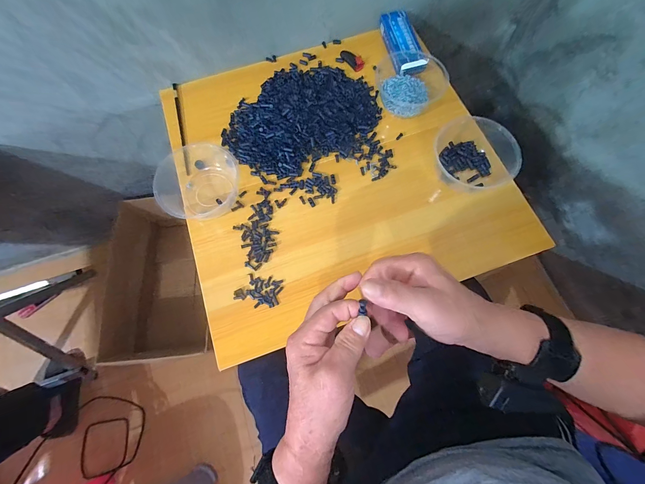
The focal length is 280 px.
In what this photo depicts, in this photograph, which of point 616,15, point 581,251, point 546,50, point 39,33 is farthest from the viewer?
point 581,251

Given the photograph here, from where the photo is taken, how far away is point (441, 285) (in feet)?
0.788

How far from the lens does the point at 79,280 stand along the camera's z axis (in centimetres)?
99.4

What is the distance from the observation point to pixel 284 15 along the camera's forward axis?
54.9 centimetres

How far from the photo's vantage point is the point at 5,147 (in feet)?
2.021

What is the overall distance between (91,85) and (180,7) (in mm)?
243

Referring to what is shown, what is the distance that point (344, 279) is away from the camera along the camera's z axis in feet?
0.917

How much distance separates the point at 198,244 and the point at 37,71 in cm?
44.2

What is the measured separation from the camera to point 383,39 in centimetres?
61.5

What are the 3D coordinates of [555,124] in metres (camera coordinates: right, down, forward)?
(0.628, -0.316, 0.748)

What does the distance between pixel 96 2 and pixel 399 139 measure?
0.552m

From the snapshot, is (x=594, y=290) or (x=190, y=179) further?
(x=594, y=290)

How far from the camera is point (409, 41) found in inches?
22.95

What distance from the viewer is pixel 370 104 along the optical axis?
567 mm

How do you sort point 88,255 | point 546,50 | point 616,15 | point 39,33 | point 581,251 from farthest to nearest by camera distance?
point 88,255 > point 581,251 > point 546,50 > point 616,15 > point 39,33

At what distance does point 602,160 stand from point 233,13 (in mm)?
896

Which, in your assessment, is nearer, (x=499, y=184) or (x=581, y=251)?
(x=499, y=184)

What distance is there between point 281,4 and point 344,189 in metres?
0.377

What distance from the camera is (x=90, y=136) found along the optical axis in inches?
25.26

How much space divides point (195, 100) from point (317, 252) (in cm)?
42.7

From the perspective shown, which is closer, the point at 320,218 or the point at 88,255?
the point at 320,218

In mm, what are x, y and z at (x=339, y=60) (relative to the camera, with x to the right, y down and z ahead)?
(37, -401, 613)

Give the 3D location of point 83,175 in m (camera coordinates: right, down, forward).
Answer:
(-0.647, -0.181, 0.753)
